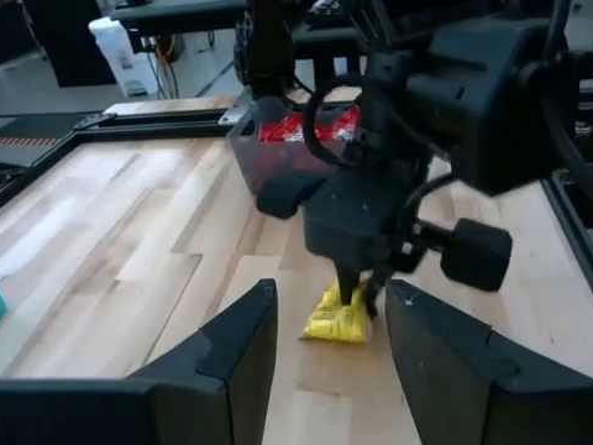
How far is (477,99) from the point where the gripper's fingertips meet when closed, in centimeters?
12.2

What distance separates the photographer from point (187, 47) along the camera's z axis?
4332 millimetres

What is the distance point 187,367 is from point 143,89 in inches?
154.45

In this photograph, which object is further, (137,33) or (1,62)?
(1,62)

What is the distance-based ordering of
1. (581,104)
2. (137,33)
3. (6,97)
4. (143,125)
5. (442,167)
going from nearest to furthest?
(442,167) → (581,104) → (143,125) → (137,33) → (6,97)

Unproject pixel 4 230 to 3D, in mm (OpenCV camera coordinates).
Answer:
(-392, 11, 532)

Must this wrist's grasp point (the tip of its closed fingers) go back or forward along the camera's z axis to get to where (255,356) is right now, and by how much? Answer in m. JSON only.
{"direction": "back", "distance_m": 0.035}

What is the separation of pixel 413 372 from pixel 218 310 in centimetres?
30.5

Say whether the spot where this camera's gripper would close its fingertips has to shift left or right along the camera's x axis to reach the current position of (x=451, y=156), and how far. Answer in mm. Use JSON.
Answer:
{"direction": "right", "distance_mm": 66}

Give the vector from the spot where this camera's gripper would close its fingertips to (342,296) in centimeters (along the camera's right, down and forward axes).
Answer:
(2.8, 4.1, 22.1)

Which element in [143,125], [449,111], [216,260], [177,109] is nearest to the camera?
[449,111]

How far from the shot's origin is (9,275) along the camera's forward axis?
1.495 ft

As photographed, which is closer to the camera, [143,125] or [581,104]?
[581,104]

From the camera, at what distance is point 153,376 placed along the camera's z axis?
57 mm

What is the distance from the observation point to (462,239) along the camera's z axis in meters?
0.256

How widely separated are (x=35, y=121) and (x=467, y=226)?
4103 millimetres

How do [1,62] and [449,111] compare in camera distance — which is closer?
[449,111]

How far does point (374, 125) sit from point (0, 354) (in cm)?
38.7

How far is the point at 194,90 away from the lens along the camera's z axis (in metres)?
3.344

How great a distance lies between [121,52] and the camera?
3367 millimetres

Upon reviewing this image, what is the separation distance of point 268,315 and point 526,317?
0.307 m

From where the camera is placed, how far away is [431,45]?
0.210 meters

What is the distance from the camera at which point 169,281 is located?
0.410 meters

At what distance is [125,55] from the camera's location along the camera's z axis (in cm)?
337.2

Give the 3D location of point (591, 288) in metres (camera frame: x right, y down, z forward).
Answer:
(0.247, 0.055, 0.331)

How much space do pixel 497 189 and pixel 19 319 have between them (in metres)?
0.442

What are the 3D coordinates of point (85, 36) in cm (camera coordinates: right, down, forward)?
(-194.8, -171.9, 368.1)
